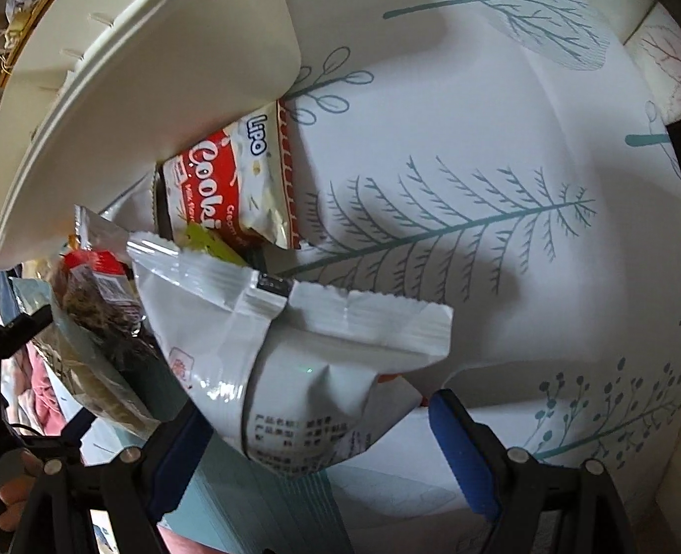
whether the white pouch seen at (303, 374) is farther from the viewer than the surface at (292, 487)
No
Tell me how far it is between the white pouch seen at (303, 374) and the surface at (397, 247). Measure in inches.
3 inches
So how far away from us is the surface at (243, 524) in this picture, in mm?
171 millimetres
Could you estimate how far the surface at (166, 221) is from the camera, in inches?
6 inches
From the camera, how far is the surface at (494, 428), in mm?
114 millimetres
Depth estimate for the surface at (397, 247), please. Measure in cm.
12 centimetres
